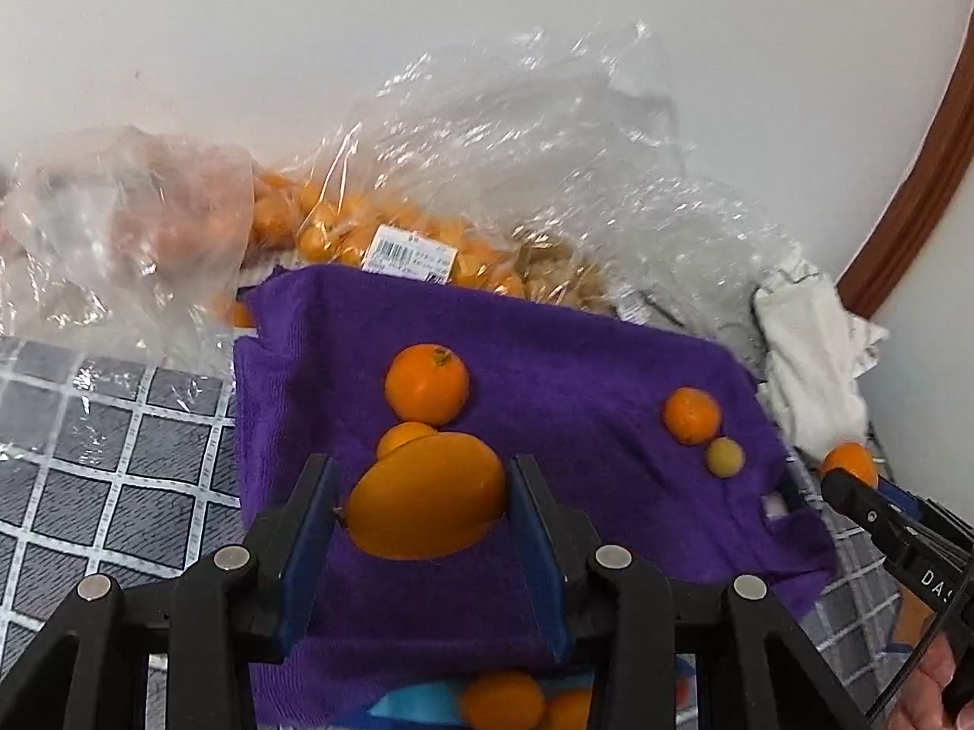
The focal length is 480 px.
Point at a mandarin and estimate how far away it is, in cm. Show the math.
Pixel: (427, 383)
Endpoints: (385, 377), (469, 392)
Span in the image = sqrt((469 - 385)^2 + (392 - 377)^2) = 85 px
Physical span: about 4.3 cm
Distance from the camera = focal length * physical span / span in the image = 480 * 4.3 / 85 = 24.3 cm
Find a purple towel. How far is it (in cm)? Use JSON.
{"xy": [584, 366], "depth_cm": 30.9}
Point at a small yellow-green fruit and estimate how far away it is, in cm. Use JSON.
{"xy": [725, 455], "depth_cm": 26.1}
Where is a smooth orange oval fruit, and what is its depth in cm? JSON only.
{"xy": [429, 506], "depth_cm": 10.8}
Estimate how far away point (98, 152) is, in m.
0.224
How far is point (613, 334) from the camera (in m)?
0.309
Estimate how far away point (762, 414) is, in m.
0.286
